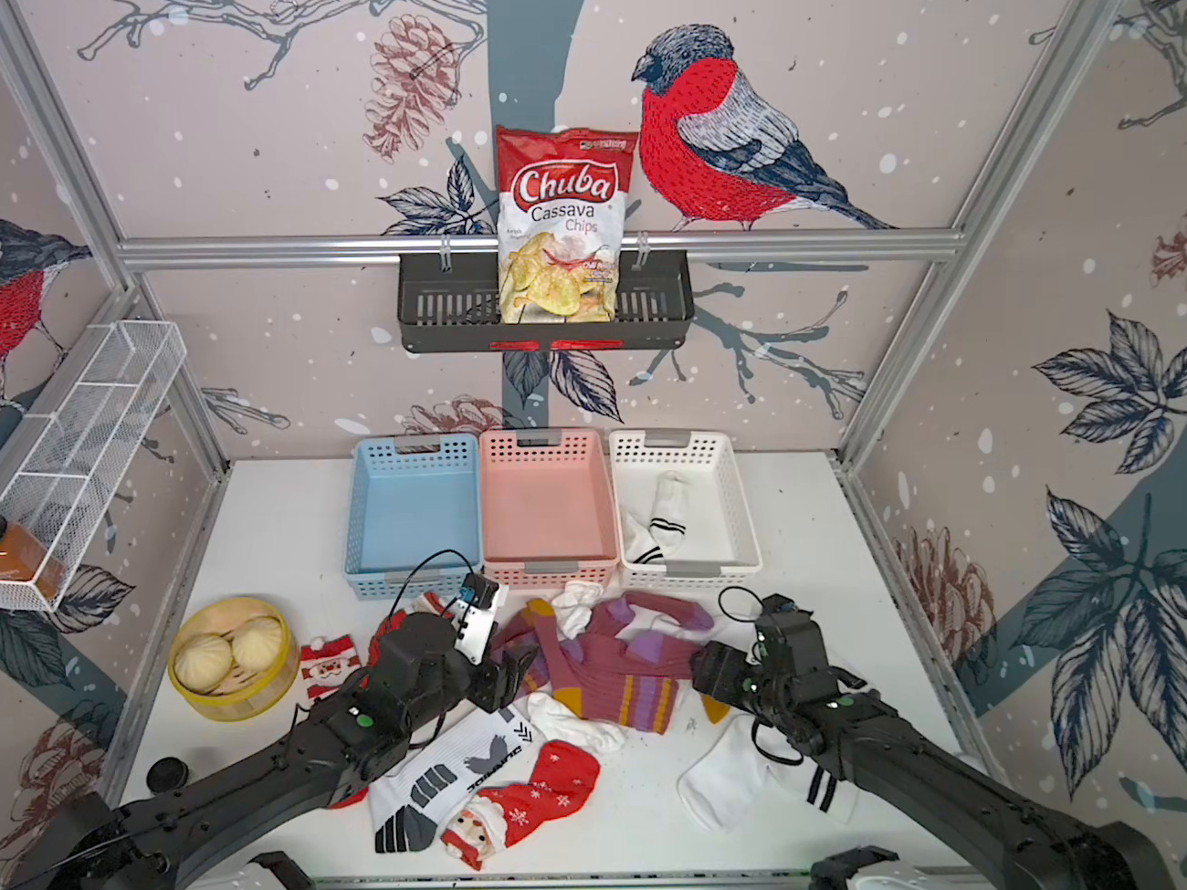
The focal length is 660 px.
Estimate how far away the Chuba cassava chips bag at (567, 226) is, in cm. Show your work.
Endpoints: (567, 128), (567, 323)
Actual size ≈ 25.0 cm
Size in the image = 323 − 128 = 195 px
Distance from the camera = focal length × actual size / size in the image = 660 × 25.0 / 195 = 84.6 cm
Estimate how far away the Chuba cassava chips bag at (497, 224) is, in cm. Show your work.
Endpoints: (496, 128), (498, 321)
Actual size ≈ 24.1 cm
Size in the image = √((498 − 496)² + (321 − 128)²) = 193 px
Distance from the camera = focal length × actual size / size in the image = 660 × 24.1 / 193 = 82.4 cm
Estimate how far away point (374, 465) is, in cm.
118.1
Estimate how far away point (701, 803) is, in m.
0.82
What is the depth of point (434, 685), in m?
0.64
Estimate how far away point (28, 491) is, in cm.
74.7
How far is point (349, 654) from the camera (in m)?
0.97
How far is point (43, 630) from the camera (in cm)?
82.3
